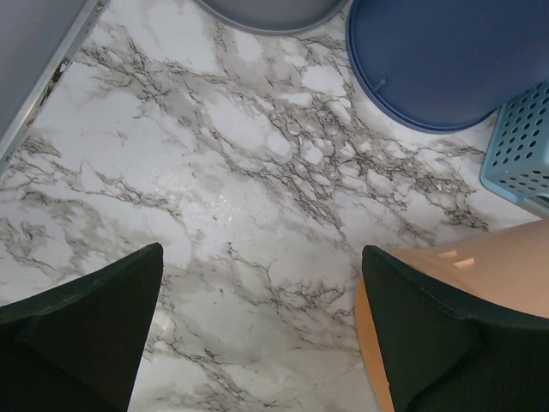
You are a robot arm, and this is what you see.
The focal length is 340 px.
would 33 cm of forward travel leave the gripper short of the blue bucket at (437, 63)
No.

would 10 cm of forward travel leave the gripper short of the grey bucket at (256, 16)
Yes.

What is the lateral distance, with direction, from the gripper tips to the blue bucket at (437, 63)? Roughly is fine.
I need to move sideways to line up with the blue bucket at (437, 63), and the move is 17 cm to the right.

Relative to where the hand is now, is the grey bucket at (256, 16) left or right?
In this image, the grey bucket at (256, 16) sits on the gripper's left.

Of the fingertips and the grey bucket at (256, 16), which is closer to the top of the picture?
The grey bucket at (256, 16) is closer to the top edge than the fingertips.

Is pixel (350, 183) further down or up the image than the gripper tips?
In the image, pixel (350, 183) appears further up.

